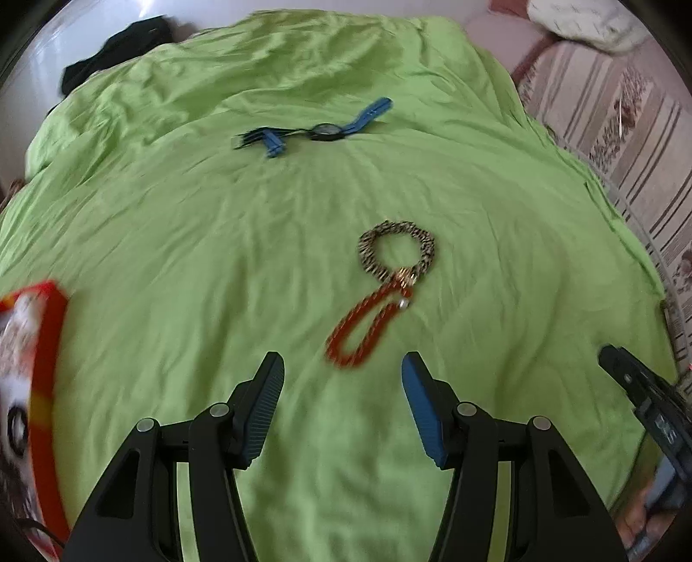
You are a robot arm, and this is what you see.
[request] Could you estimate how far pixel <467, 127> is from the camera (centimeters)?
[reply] Somewhere near 31 cm.
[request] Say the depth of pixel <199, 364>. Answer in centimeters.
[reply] 14 cm from the camera.
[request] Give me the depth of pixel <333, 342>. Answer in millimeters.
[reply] Around 162 mm.
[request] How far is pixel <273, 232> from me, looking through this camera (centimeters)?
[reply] Around 21 cm.
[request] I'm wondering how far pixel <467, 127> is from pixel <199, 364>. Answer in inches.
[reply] I get 17 in.
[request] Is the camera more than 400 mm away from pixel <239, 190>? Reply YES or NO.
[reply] NO
